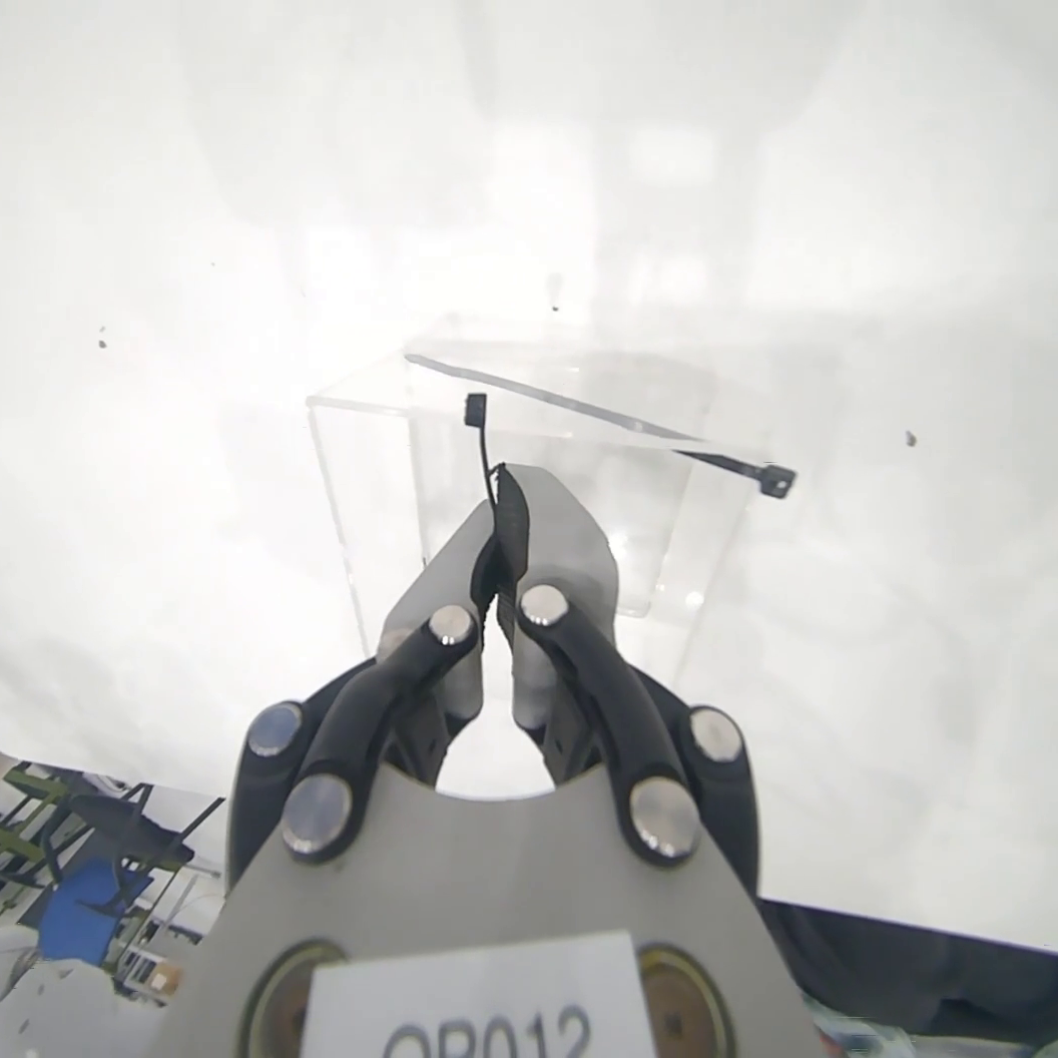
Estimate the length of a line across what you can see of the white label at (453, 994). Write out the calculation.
Actual span ≈ 4.1 cm
Endpoints: (310, 994), (641, 994)
Apparent span = 641 − 310 = 331 px
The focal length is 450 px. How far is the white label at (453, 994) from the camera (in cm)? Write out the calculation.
Distance = focal length × actual span / apparent span = 450 × 4.1 / 331 = 5.6 cm
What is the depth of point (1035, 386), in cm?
9.9
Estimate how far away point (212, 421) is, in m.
0.160
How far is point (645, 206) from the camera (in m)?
0.097
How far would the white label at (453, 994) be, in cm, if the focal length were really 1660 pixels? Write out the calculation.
Distance = focal length × actual span / apparent span = 1660 × 4.1 / 331 = 20.6 cm
